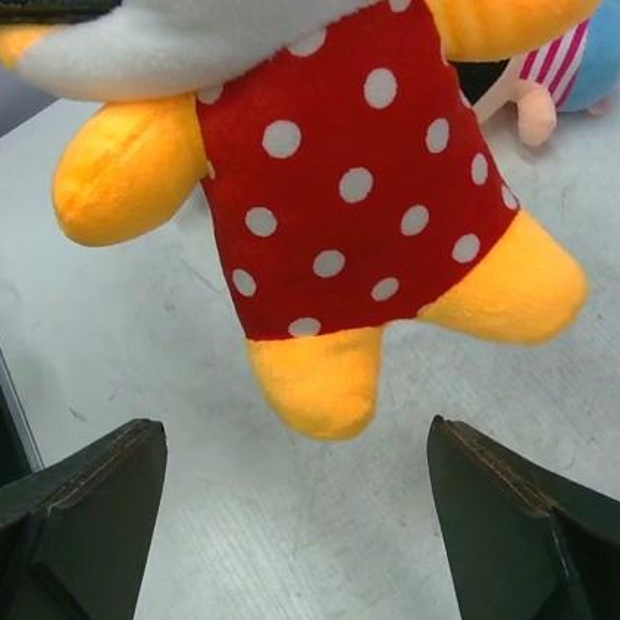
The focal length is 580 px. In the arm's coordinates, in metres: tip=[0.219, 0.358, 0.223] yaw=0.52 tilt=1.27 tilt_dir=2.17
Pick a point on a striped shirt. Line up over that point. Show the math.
Striped shirt: at (553, 66)
Going straight down, the gripper lands at: (288, 426)
Offset right in the picture ≈ 0.135 m
Offset up in the picture ≈ 0.281 m
Picture right, in the arm's axes = (cos(yaw), sin(yaw)) = (cos(0.52), sin(0.52)) = (0.868, 0.497)
Picture up, in the arm's axes = (-sin(yaw), cos(yaw)) = (-0.497, 0.868)
Move = offset right × picture right + offset up × picture up = 0.135 × (0.868, 0.497) + 0.281 × (-0.497, 0.868) = (-0.022, 0.311) m
Goal = tip + move = (0.219, 0.358) + (-0.022, 0.311) = (0.197, 0.669) m
Length of the move = √((-0.022)² + 0.311²) = 0.312 m
Lined up before the move (within 0.02 m)? 0.312 ≥ 0.02, so no
